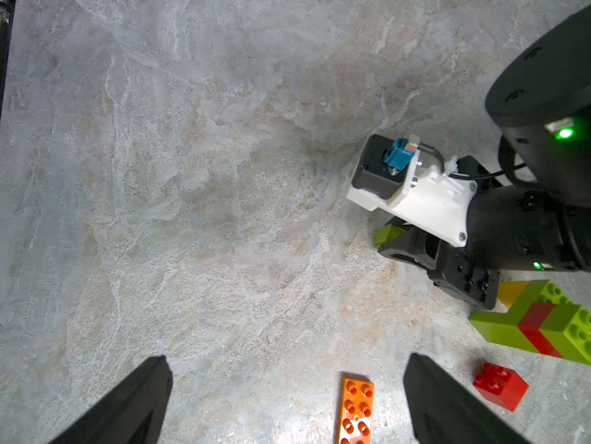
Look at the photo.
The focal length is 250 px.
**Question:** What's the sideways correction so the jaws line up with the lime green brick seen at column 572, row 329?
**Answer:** Roughly 0.235 meters to the right for the lime green brick seen at column 572, row 329.

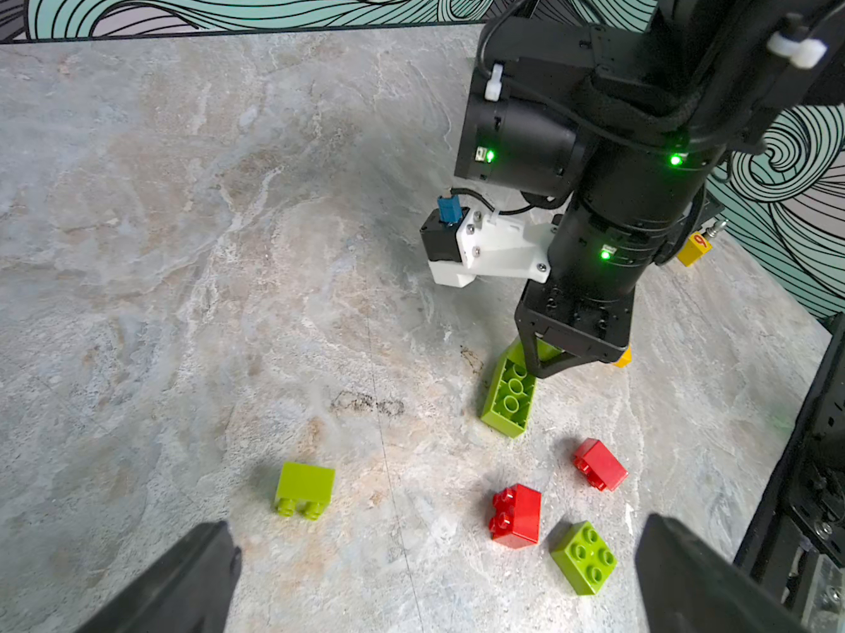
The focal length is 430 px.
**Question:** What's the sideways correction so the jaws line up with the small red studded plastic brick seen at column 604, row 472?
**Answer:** Roughly 0.132 meters to the right for the small red studded plastic brick seen at column 604, row 472.

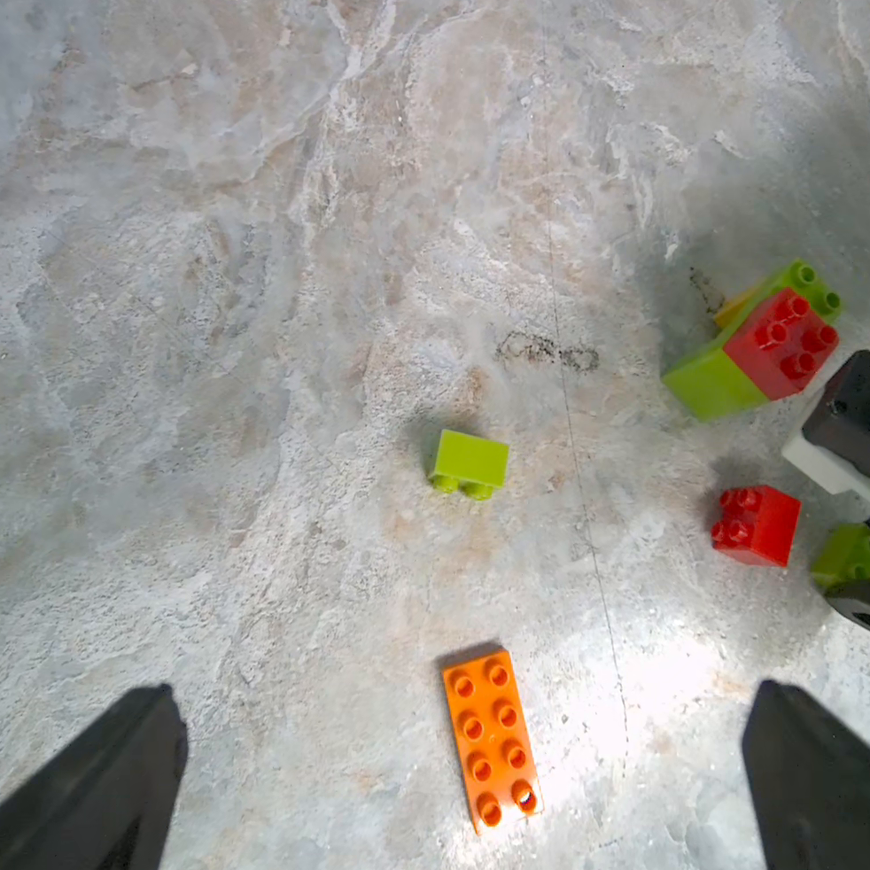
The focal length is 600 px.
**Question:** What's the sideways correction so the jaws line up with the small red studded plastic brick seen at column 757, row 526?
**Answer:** Roughly 0.141 meters to the right for the small red studded plastic brick seen at column 757, row 526.

